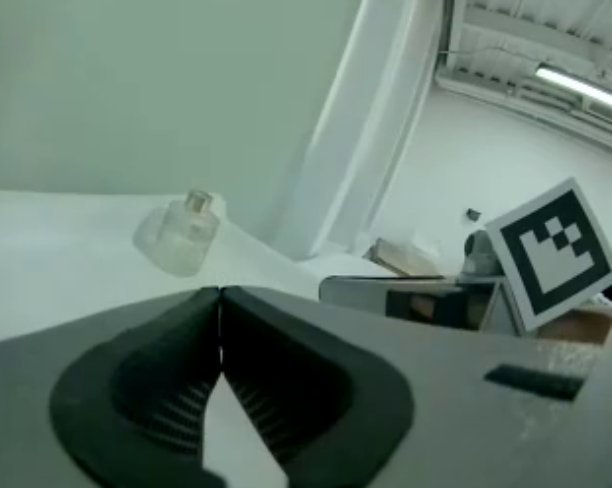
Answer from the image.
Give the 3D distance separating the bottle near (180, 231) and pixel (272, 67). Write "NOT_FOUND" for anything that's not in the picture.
In the real scene, the bottle near (180, 231) and pixel (272, 67) are separated by 57.9 cm, point to point.

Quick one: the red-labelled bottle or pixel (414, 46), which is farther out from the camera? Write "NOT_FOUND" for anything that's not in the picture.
NOT_FOUND

